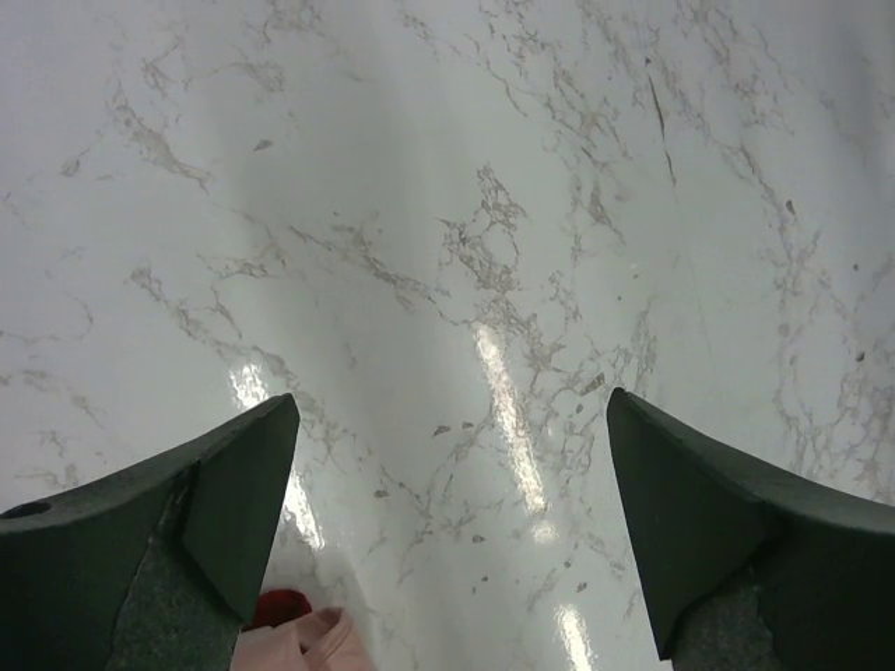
### In the left-right direction, how far is the cloth at (x=322, y=642) from the fingers? (in cm) Answer in JSON. Use signs: + is right.
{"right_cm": -7.9}

